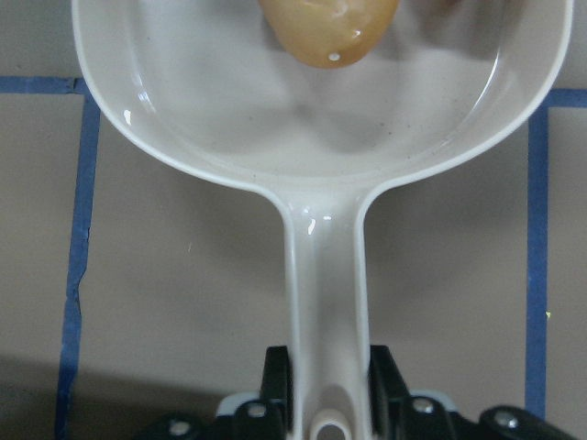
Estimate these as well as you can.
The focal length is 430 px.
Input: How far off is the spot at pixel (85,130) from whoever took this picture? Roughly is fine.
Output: 23cm
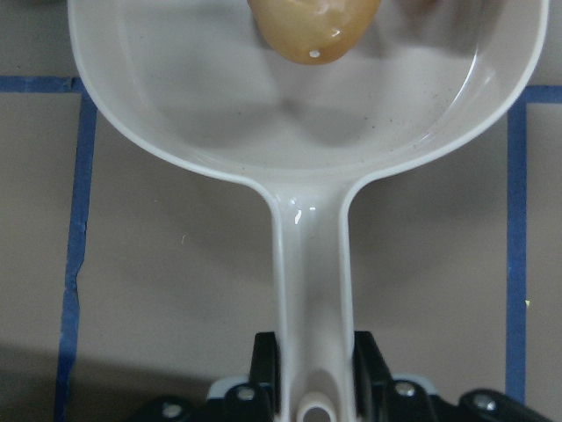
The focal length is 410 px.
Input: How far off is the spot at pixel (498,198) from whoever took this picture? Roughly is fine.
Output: 22cm
